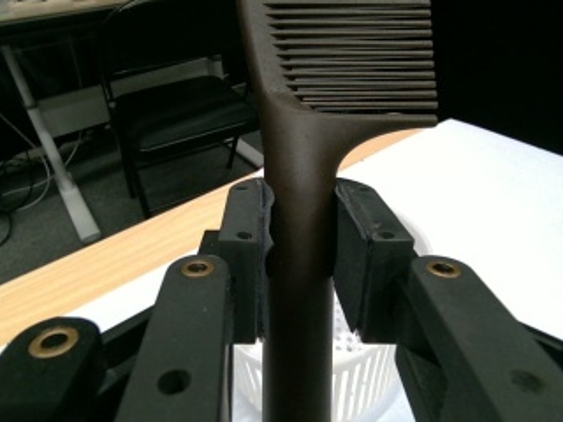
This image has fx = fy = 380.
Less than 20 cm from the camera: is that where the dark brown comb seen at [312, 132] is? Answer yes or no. yes
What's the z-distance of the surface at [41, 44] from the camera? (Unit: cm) 146.9 cm
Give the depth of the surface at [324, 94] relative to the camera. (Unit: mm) 102 mm
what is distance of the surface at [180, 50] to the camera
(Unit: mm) 959 mm
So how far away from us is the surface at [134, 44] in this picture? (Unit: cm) 88.7 cm
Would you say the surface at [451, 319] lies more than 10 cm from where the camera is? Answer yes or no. no
